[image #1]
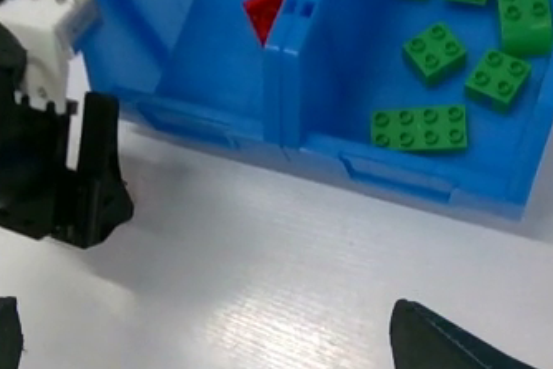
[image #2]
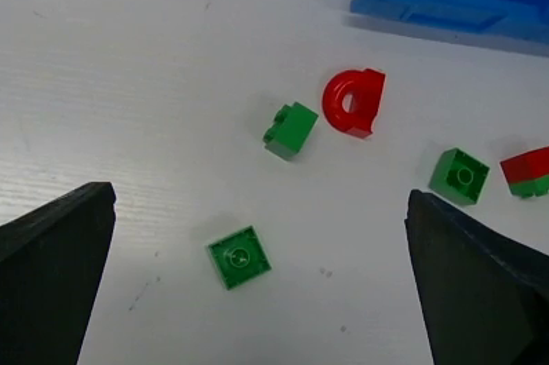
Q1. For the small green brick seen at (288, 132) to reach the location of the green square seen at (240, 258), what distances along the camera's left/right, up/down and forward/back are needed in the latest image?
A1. left by 3.2 cm / down by 8.2 cm / back by 0.8 cm

